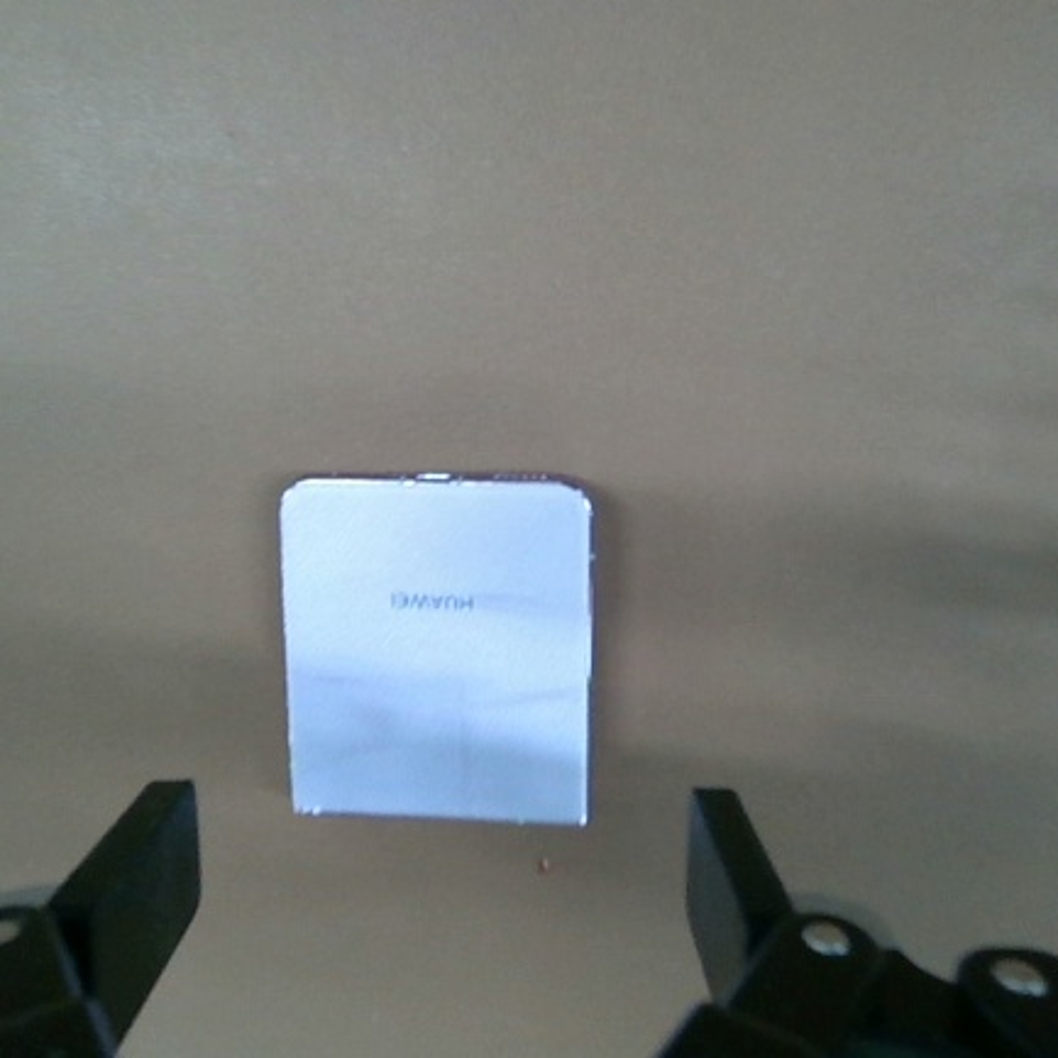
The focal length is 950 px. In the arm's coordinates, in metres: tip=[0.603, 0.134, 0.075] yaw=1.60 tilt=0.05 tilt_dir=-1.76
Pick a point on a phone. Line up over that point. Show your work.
Phone: pixel (436, 587)
Going straight down, the gripper lands at: (480, 692)
Error right in the picture ≈ -0.010 m
Error up in the picture ≈ 0.026 m
Picture right, in the arm's axes = (cos(yaw), sin(yaw)) = (cos(1.60), sin(1.60)) = (-0.029, 1.000)
Picture up, in the arm's axes = (-sin(yaw), cos(yaw)) = (-1.000, -0.029)
Move = error right × picture right + error up × picture up = -0.010 × (-0.029, 1.000) + 0.026 × (-1.000, -0.029) = (-0.026, -0.011) m
Goal = tip + move = (0.603, 0.134) + (-0.026, -0.011) = (0.577, 0.123) m
Distance to move = √((-0.026)² + (-0.011)²) = 0.028 m
Lined up before moving (within 0.02 m)? 0.028 ≥ 0.02, so no
